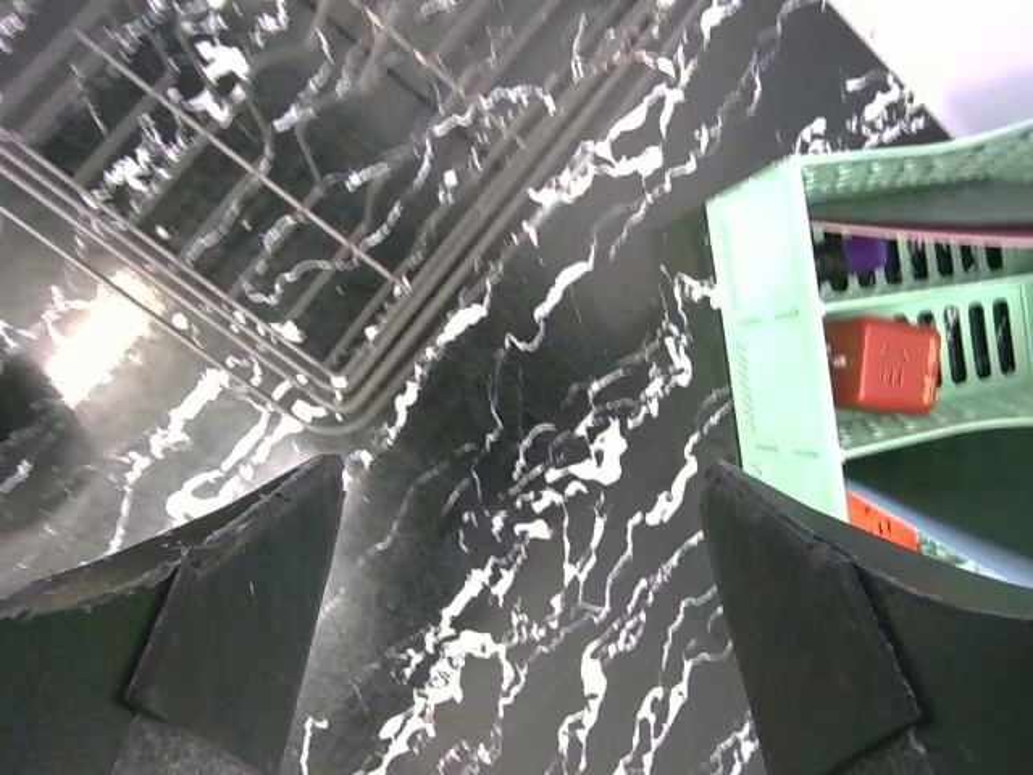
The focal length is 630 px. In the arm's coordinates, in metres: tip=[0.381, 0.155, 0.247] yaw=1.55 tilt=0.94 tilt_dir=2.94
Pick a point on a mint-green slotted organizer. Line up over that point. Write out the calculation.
Mint-green slotted organizer: at (798, 439)
Going straight down, the gripper lands at: (426, 444)
Gap right in the image: about 0.209 m
Gap up in the image: about 0.001 m
Image right, in the arm's axes = (cos(yaw), sin(yaw)) = (cos(1.55), sin(1.55)) = (0.021, 1.000)
Image up, in the arm's axes = (-sin(yaw), cos(yaw)) = (-1.000, 0.021)
Move = gap right * image right + gap up * image up = 0.209 * (0.021, 1.000) + 0.001 * (-1.000, 0.021) = (0.003, 0.209) m
Target = tip + move = (0.381, 0.155) + (0.003, 0.209) = (0.384, 0.364) m
Length of the move = sqrt(0.003^2 + 0.209^2) = 0.209 m
Lined up before the move (within 0.02 m)? 0.209 >= 0.02, so no
